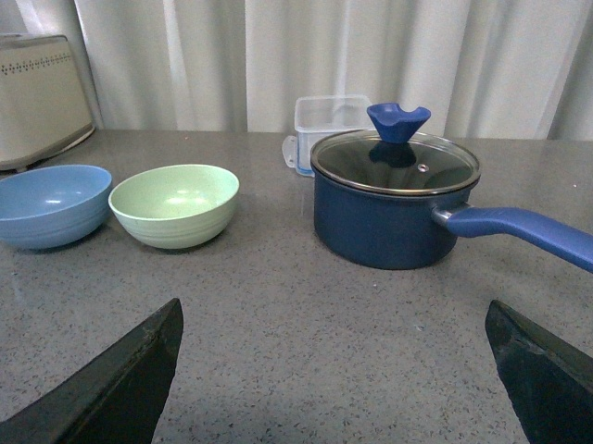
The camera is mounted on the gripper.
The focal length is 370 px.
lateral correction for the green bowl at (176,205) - Left.
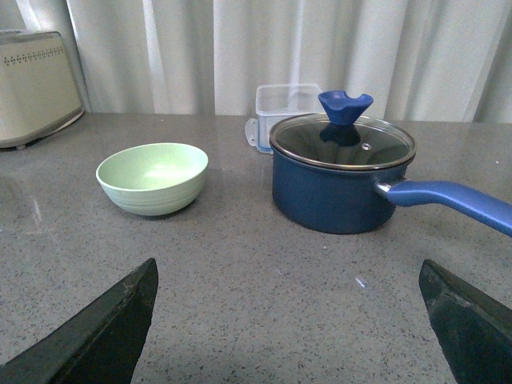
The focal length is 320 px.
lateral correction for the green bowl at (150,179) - Left.
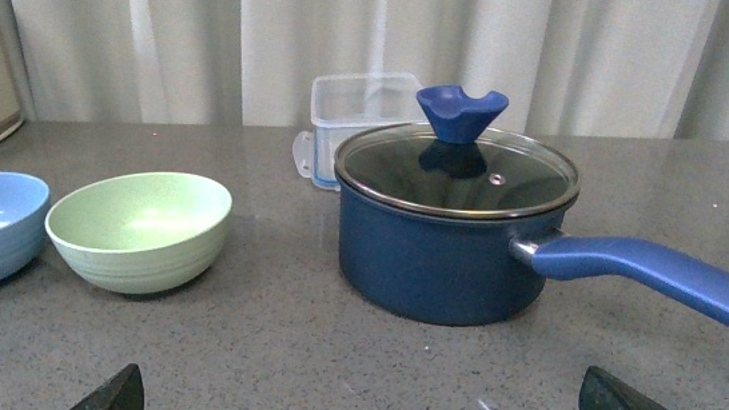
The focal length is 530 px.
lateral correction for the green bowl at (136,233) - Left.
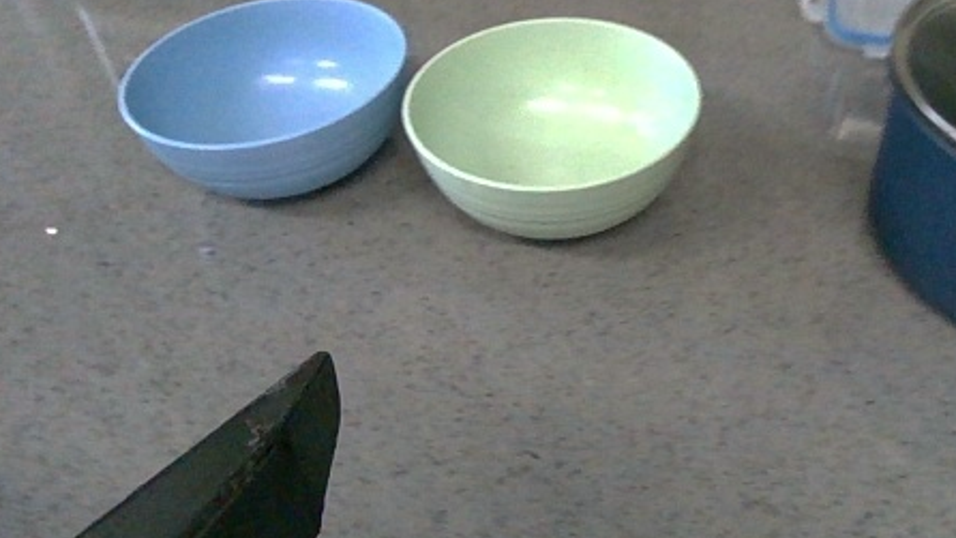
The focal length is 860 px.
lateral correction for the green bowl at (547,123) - Left.
